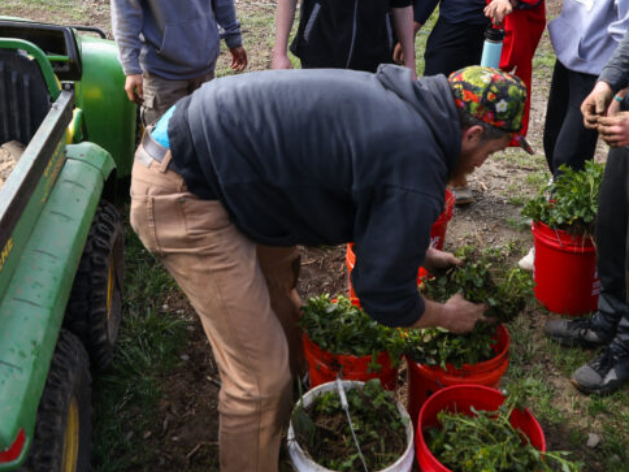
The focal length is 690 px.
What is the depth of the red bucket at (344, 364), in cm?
263.3
